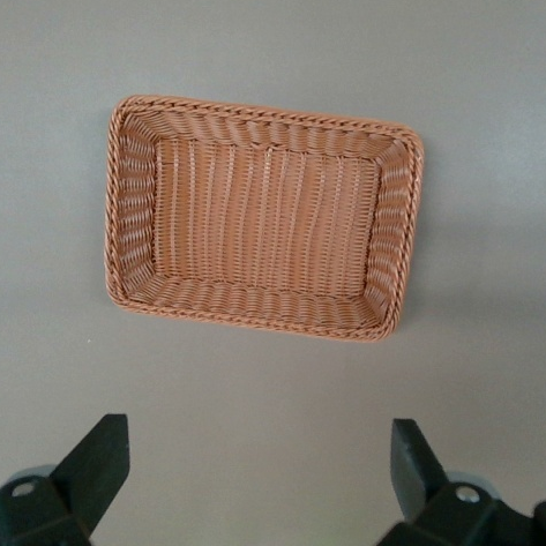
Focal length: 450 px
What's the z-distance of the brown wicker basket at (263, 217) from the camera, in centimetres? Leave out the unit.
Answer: 55.6
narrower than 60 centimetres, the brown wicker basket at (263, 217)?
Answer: Yes.
